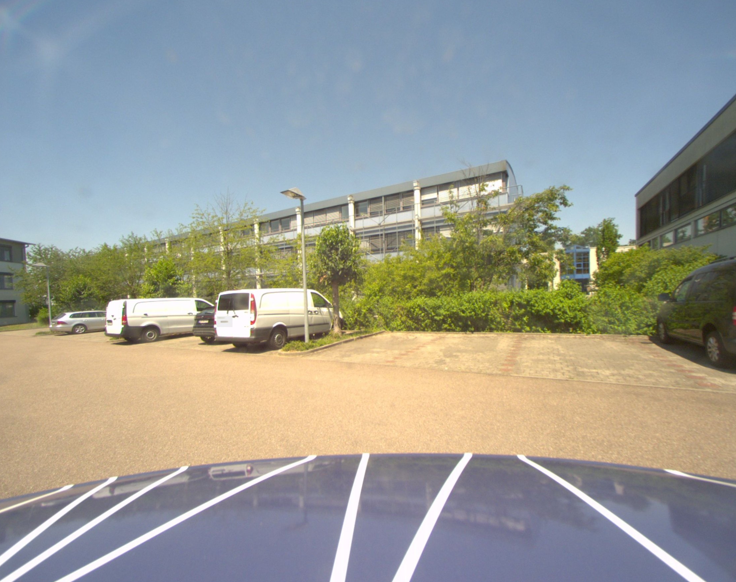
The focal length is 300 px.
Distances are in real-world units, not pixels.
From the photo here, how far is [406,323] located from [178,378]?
7826mm

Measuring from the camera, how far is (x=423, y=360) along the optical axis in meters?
7.51

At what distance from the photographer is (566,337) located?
937 cm

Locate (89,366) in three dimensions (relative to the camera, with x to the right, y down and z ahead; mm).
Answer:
(-8303, 2239, 8867)

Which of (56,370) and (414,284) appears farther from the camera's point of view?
(414,284)

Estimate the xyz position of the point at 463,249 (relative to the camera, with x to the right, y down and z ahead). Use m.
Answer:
(3.51, -1.52, 11.21)

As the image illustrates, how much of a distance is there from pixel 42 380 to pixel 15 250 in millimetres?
44839

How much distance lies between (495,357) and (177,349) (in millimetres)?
10831

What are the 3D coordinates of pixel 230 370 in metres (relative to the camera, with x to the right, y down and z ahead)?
(-3.37, 1.96, 7.31)

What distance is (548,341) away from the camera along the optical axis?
9.05 meters

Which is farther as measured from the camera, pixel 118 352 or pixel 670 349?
pixel 118 352

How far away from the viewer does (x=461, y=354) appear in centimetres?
795

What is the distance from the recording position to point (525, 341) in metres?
9.39

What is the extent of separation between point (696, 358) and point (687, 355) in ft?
0.83

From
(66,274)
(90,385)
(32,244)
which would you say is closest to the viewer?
(90,385)

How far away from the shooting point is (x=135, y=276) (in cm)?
3187

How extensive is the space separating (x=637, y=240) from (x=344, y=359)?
1264 inches

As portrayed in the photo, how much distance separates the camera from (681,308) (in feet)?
21.8

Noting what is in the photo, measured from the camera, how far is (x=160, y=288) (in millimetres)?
15049

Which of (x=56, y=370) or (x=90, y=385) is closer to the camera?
(x=90, y=385)

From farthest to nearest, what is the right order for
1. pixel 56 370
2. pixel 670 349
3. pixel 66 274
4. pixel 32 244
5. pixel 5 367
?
1. pixel 32 244
2. pixel 66 274
3. pixel 5 367
4. pixel 56 370
5. pixel 670 349

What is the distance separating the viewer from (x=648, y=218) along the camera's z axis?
25.4 metres

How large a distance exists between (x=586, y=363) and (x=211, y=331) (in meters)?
9.70
